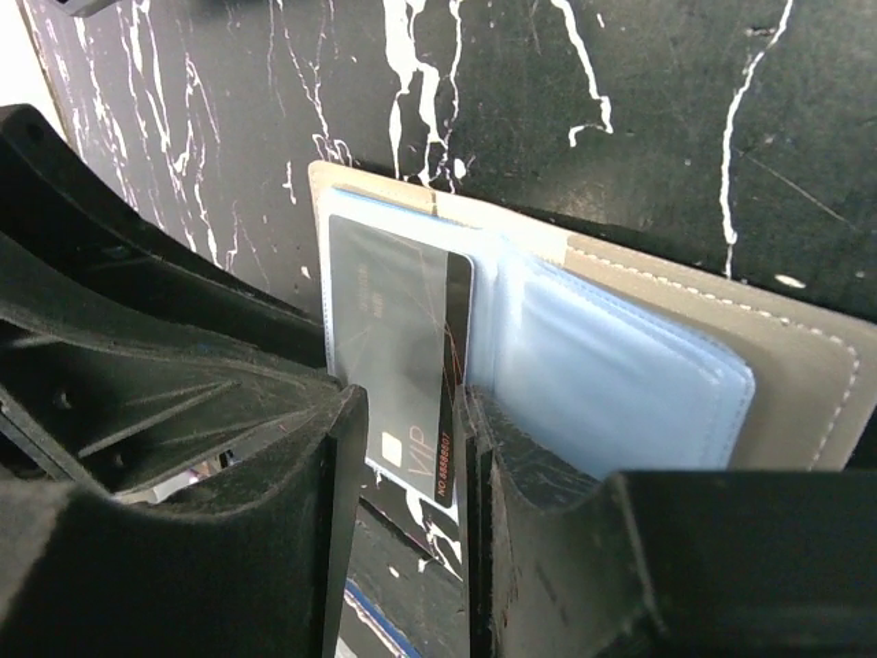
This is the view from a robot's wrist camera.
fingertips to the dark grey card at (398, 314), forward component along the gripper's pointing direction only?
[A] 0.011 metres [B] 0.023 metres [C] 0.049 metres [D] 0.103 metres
B
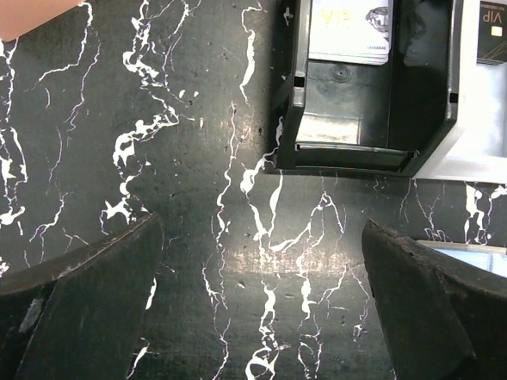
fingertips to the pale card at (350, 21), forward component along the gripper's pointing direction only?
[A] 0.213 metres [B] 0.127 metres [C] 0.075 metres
A
